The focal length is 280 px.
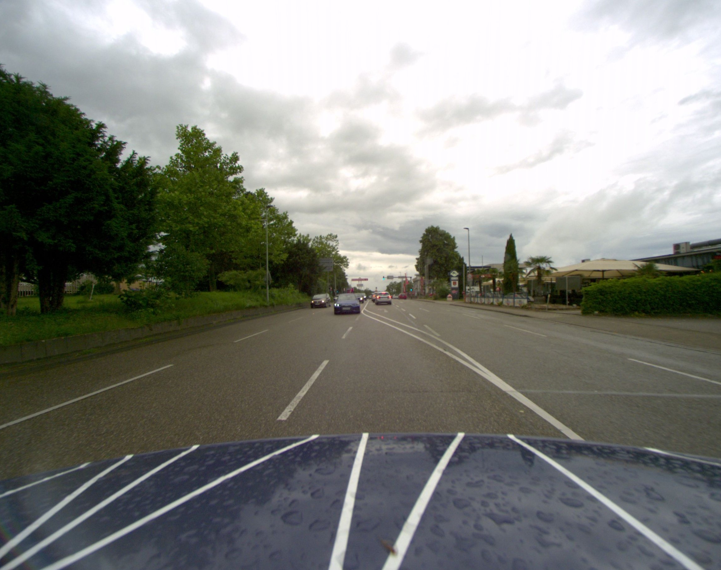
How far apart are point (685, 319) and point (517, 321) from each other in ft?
27.7

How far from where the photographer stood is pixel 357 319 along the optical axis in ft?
53.4

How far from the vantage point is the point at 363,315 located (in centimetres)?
1850

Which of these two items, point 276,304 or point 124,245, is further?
point 276,304

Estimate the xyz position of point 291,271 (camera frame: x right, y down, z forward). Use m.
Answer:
(-9.63, -1.88, 40.19)

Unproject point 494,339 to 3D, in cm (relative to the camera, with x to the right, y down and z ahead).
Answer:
(454, 186, 942)

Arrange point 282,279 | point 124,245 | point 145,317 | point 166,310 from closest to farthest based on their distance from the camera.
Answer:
point 124,245 < point 145,317 < point 166,310 < point 282,279

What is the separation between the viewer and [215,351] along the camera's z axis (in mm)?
8799

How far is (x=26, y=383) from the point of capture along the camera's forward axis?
6.29 meters

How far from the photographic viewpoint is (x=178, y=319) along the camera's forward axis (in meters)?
12.7

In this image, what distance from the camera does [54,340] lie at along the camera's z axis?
7922mm

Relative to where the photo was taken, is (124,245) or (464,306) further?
(464,306)

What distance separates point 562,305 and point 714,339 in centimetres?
1306

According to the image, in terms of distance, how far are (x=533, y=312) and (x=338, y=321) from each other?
13.6 metres

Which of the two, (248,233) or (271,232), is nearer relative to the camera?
(248,233)

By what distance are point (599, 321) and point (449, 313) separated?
28.1 feet

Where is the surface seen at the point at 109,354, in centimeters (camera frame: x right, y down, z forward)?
(-769, 215, 881)

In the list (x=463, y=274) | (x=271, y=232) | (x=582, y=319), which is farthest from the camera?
(x=463, y=274)

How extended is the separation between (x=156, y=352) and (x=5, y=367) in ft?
9.79

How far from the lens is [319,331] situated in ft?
39.6

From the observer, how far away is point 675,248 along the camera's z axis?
23.0 meters

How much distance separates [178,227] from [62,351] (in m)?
8.20

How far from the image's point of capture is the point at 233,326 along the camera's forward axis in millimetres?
16111
